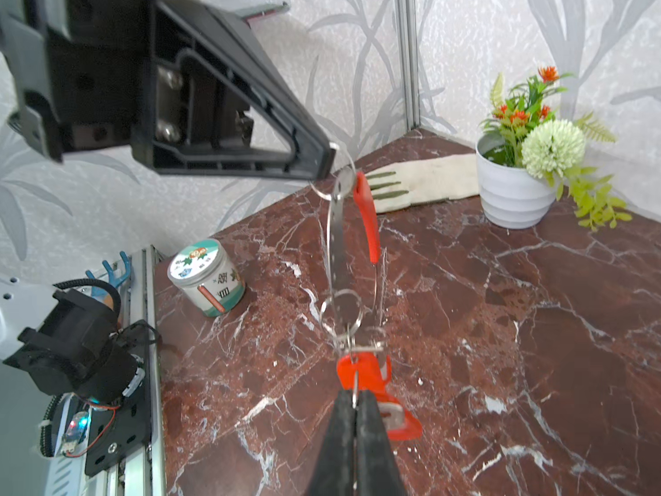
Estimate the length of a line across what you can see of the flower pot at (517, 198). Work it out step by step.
Actual span ≈ 12.5 cm
Opposite edges: (477, 165), (539, 220)
Span in pixels = √((539 - 477)² + (220 - 165)²) = 83 px
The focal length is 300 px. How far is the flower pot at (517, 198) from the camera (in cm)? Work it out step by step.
Distance = focal length · actual span / span in pixels = 300 · 12.5 / 83 = 45.2 cm
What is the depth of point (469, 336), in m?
0.374
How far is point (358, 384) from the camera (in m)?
0.101
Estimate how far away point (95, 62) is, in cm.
10.9
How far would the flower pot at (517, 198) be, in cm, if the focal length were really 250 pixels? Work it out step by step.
Distance = focal length · actual span / span in pixels = 250 · 12.5 / 83 = 37.7 cm
